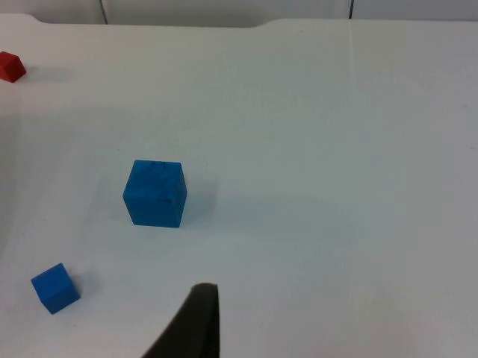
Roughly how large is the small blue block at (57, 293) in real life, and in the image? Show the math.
Real span ≈ 3.7 cm
Endpoints: (45, 271), (65, 306)
Span in pixels = √((65 − 45)² + (306 − 271)²) = 40 px
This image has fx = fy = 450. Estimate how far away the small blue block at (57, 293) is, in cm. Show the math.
Depth = focal length × real span ÷ span in pixels = 450 × 3.7 ÷ 40 = 41.6 cm
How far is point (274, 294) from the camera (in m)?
0.418
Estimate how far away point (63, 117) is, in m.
0.592
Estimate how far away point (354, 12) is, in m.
0.708
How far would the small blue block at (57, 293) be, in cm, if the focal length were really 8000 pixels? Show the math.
Depth = focal length × real span ÷ span in pixels = 8000 × 3.7 ÷ 40 = 740.0 cm
